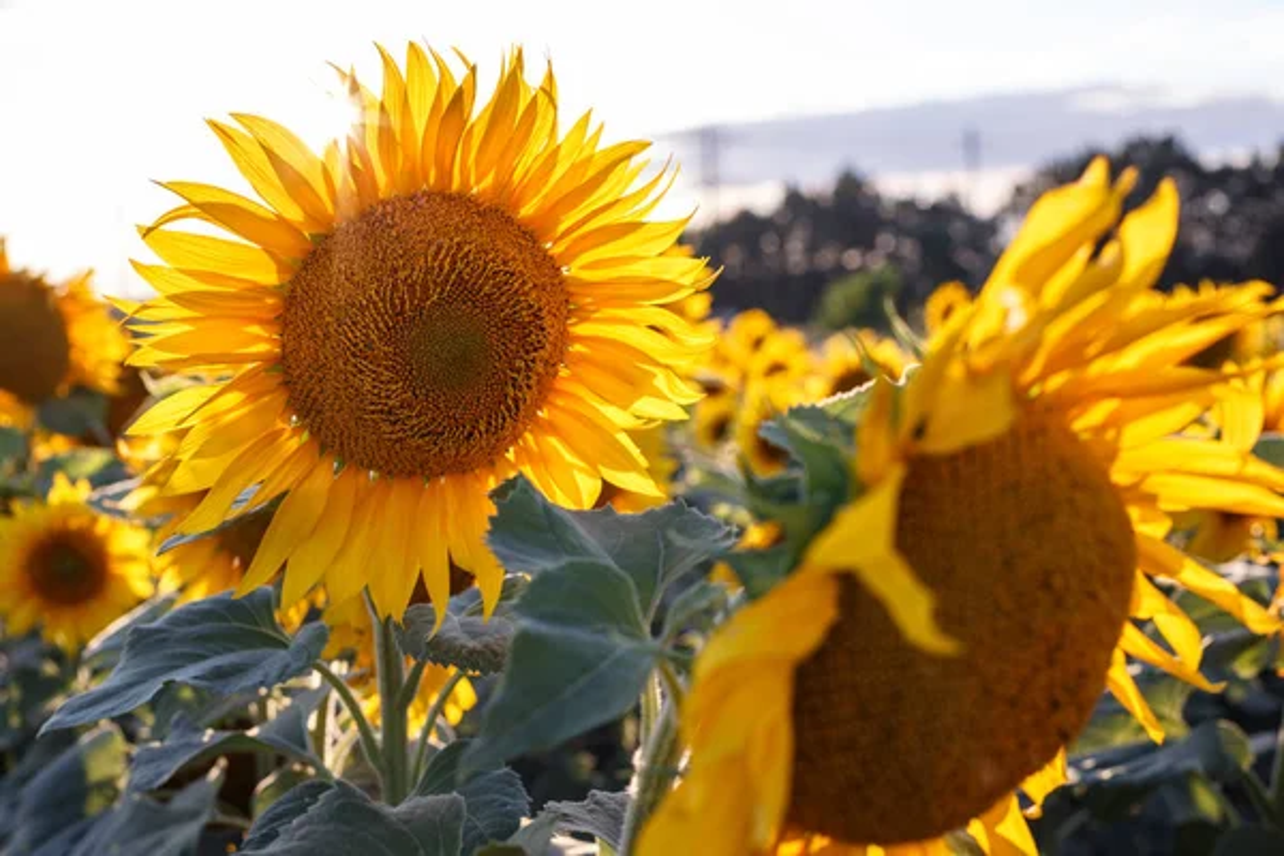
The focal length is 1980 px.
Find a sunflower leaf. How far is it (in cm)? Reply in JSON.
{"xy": [200, 655], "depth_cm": 90.1}
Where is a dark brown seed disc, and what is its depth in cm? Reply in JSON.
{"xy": [1013, 634], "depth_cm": 65.1}
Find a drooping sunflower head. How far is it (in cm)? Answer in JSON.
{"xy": [416, 328], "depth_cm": 92.0}
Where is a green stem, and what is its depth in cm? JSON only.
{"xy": [390, 707], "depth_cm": 94.1}
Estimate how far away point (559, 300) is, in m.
0.953
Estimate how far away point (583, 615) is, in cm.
66.3
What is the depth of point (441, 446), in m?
0.929
